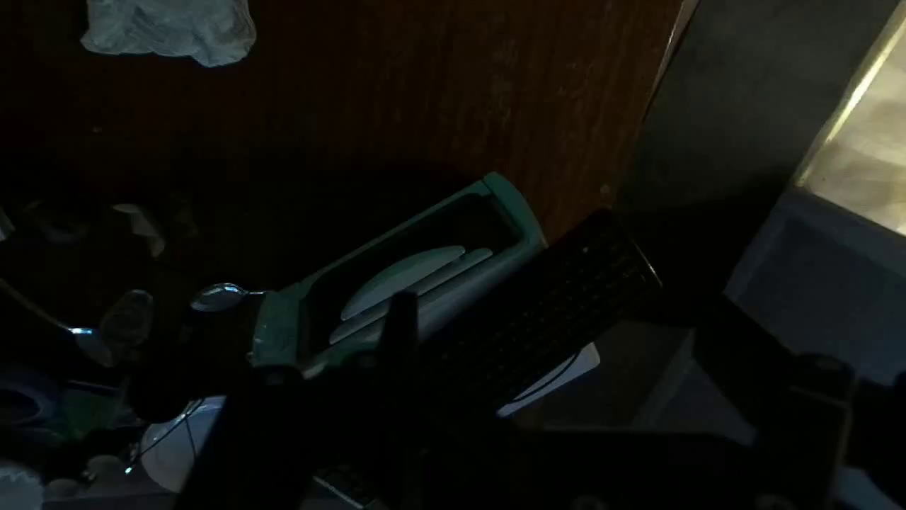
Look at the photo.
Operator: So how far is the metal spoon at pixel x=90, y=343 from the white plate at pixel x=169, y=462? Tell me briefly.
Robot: approx 23.6 cm
